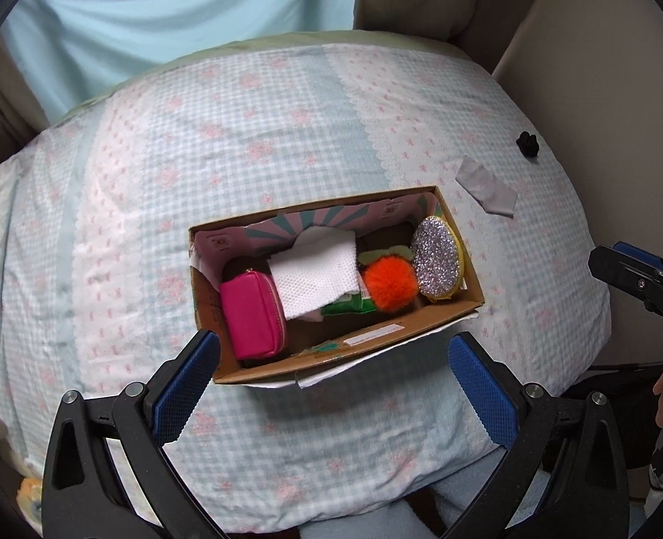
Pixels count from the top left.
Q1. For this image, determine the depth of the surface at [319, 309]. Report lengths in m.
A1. around 0.328 meters

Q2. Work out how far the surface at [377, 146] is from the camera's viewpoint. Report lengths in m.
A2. around 0.453 meters

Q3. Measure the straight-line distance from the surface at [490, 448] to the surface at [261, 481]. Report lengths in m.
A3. around 0.367 meters

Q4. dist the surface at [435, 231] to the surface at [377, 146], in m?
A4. around 0.222 meters

